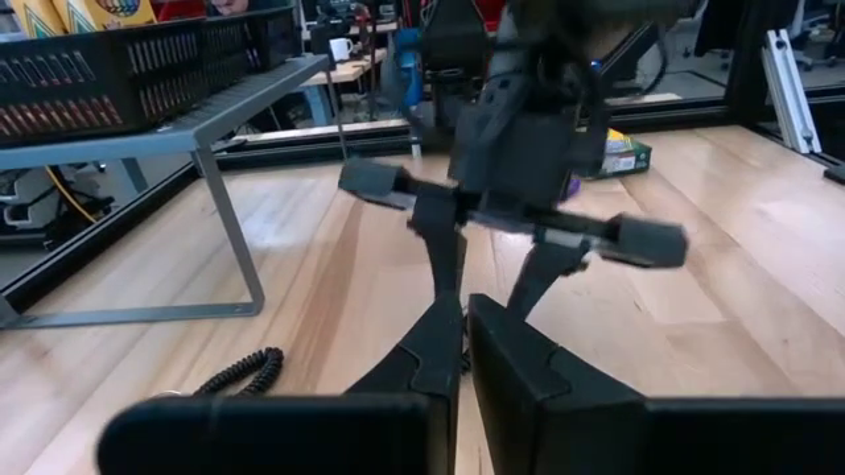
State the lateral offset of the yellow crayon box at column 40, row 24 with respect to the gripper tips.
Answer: Around 30.1 centimeters left.
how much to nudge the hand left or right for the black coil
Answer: Around 11.1 centimeters left.
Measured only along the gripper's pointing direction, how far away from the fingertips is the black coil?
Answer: Approx. 12.3 centimeters.
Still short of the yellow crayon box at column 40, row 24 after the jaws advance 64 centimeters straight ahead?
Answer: No.
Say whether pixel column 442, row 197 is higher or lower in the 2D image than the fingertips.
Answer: Pixel column 442, row 197 is higher in the 2D image.
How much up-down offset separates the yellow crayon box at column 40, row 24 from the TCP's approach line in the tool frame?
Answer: You need 10.0 centimeters up.
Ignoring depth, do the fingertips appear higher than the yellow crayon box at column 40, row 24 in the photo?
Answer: No.
